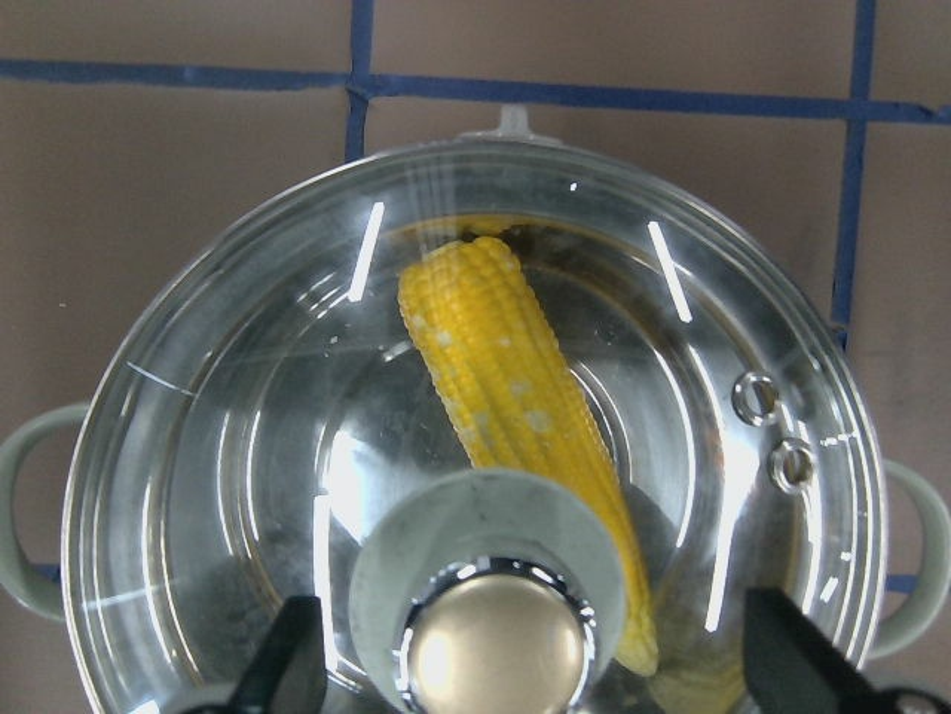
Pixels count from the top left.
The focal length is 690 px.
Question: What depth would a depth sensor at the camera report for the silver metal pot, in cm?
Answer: Roughly 25.5 centimeters.

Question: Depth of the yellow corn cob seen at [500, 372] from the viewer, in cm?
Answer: It's 23.7 centimeters away.

